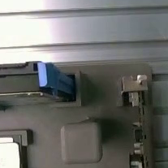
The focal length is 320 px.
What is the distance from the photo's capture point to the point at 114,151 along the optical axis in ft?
1.205

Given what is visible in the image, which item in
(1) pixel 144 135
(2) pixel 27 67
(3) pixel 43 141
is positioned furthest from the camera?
(3) pixel 43 141

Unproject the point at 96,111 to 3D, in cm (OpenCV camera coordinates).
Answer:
(1.5, 3.2, 37.3)

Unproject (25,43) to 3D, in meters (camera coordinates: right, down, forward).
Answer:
(-0.067, -0.047, 0.394)

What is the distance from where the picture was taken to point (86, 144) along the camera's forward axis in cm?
23.1

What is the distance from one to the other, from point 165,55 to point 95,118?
0.111 meters

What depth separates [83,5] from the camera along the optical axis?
0.390 meters

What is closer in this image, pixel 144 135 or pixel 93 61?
pixel 144 135

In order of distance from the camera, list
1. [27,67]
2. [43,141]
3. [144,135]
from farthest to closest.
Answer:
[43,141] → [144,135] → [27,67]

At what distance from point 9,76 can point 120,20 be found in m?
0.192

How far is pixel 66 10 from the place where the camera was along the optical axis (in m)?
0.392

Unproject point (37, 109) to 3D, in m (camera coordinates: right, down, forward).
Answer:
(-0.052, 0.030, 0.379)

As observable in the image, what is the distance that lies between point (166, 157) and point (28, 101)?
0.171 metres

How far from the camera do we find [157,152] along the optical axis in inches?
14.47

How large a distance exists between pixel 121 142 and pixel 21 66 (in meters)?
0.179

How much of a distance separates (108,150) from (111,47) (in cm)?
12.1

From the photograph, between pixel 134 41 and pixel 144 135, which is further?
pixel 134 41

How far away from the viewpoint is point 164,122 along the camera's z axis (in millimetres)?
369

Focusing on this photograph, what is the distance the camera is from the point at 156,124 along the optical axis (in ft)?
1.213

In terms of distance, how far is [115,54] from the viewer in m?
0.381

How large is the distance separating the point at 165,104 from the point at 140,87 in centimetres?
13.3

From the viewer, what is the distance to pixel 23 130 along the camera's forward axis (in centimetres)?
37.2

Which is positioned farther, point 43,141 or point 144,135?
point 43,141
